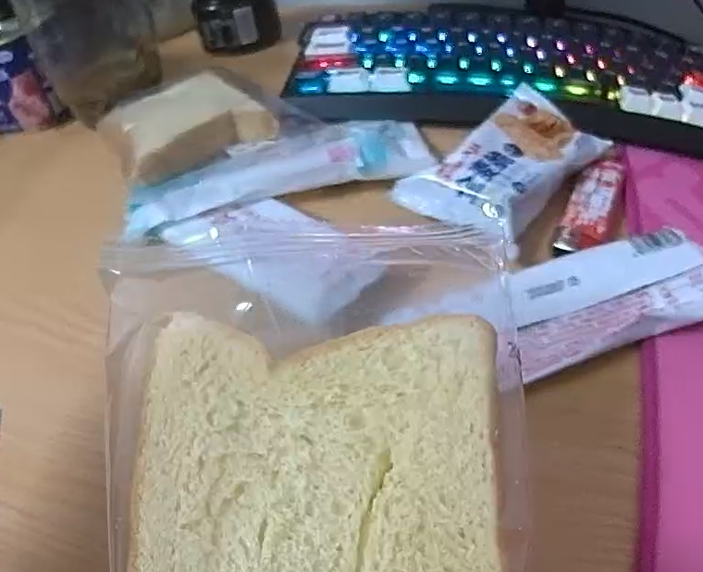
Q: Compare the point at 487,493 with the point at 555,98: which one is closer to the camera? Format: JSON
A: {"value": "point at 487,493"}
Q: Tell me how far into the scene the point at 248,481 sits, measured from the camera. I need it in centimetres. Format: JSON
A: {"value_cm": 9.5}
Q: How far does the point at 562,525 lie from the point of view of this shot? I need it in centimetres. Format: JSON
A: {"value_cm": 16.1}
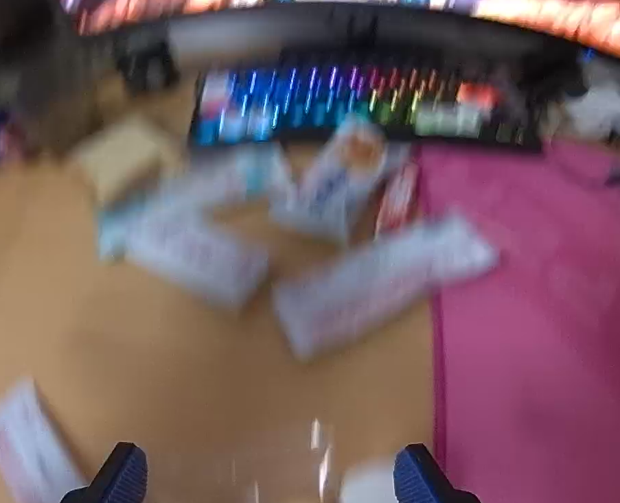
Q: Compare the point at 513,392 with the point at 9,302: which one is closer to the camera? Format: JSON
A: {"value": "point at 513,392"}
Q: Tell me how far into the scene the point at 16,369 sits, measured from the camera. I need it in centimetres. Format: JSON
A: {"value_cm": 24.2}
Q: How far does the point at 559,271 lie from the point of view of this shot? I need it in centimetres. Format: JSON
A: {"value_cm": 27.7}
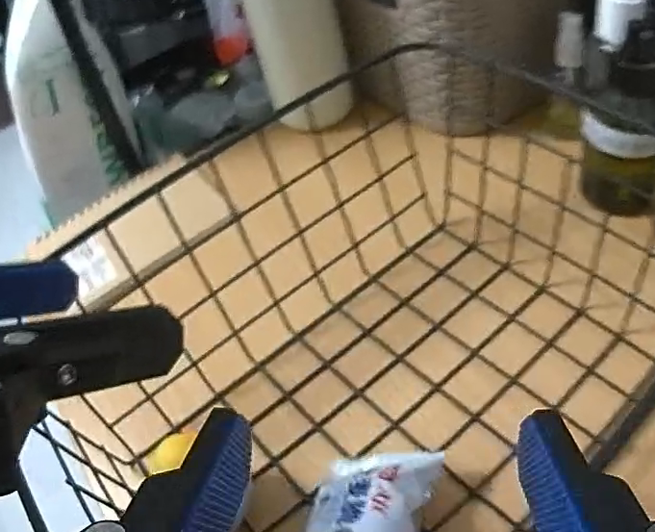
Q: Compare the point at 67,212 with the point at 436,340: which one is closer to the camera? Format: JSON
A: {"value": "point at 436,340"}
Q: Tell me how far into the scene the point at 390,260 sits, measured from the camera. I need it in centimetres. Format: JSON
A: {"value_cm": 37.0}
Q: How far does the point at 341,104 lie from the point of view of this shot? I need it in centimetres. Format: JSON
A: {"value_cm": 47.2}
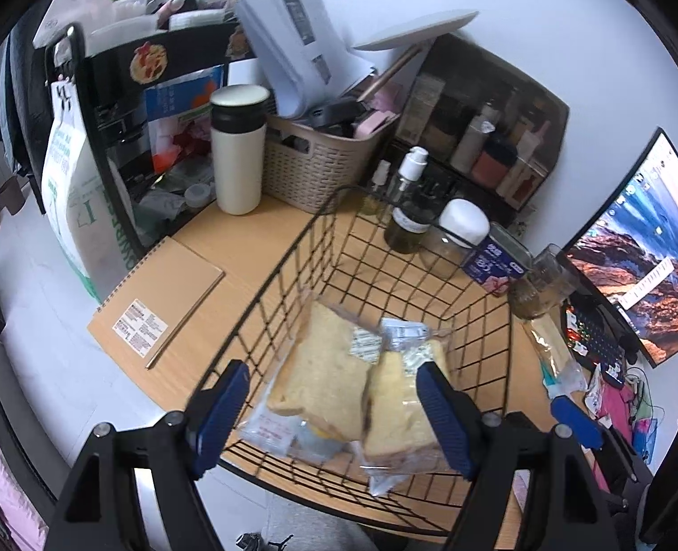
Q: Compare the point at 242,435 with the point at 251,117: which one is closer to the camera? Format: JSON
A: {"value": "point at 242,435"}
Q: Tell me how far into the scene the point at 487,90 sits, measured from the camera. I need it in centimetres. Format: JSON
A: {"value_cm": 27.4}
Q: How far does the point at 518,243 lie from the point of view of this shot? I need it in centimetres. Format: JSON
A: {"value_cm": 35.1}
